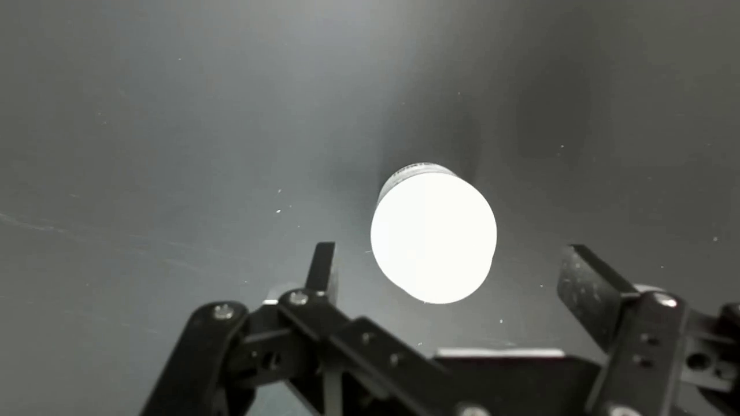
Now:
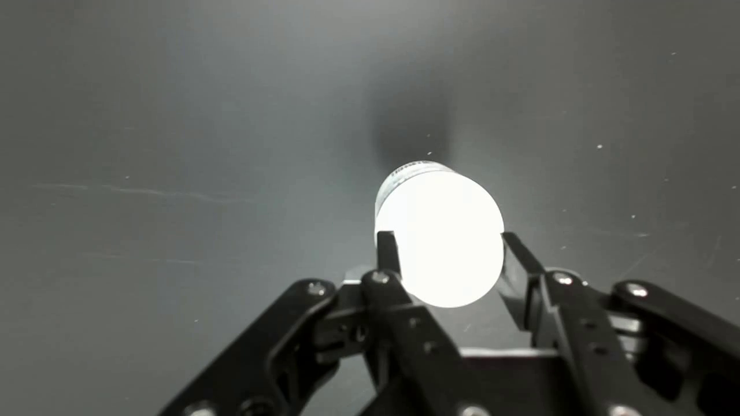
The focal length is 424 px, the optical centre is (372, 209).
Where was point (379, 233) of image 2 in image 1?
moved
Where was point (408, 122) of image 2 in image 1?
[254, 172]
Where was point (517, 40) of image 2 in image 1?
[386, 101]
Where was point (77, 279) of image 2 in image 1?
out of view
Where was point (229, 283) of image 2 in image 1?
[24, 325]
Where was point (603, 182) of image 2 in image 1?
hidden
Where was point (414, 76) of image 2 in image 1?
[265, 121]
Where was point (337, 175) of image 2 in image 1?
[166, 219]
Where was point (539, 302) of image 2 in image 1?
on the gripper
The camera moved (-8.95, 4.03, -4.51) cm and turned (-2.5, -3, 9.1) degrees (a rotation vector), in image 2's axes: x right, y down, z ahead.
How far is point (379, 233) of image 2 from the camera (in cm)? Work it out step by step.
Match in image 1: it moved, so can't triangulate
Depth by eye ≈ 16.1 cm
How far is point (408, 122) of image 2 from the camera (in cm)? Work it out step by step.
Match in image 1: (254, 172)
Lens distortion: small
Corrected for the turn = (254, 172) rotated by (2.5, 3, -9.1) degrees = (271, 171)
Disparity in x = 271 - 408 = -137 px
Pixels from centre = 271 - 372 = -101 px
Depth = (focal length * move right - pixels from centre * move ahead) / disparity = (424 * (-8.95) - (-101) * (-4.51)) / (-137) = (-3794.8 - 455.51) / (-137) = -4250.31 / (-137) = 31.0 cm
